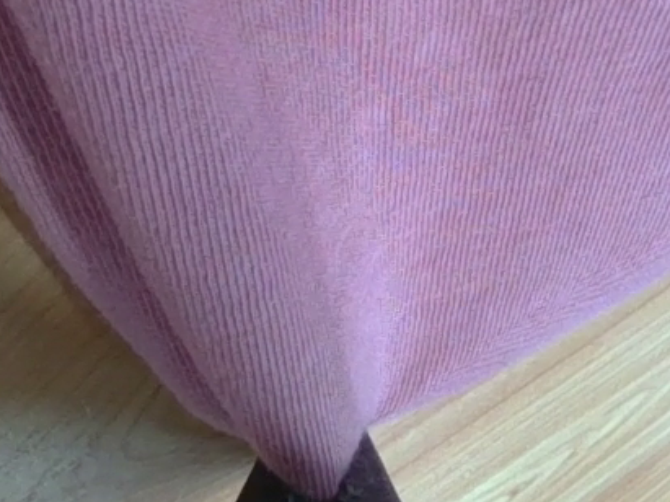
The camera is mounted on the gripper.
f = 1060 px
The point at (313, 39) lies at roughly 4.2 inches from the camera.
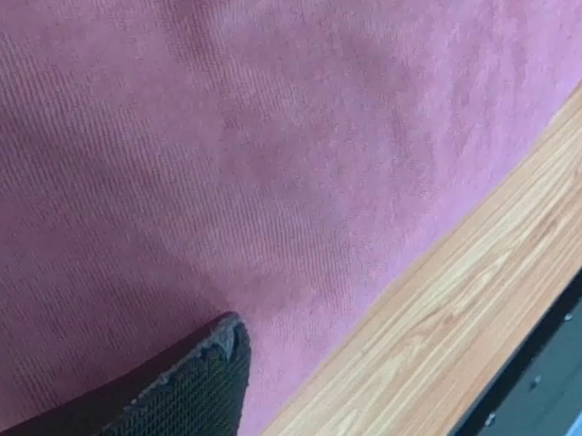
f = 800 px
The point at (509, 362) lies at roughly 15.3 inches from the camera.
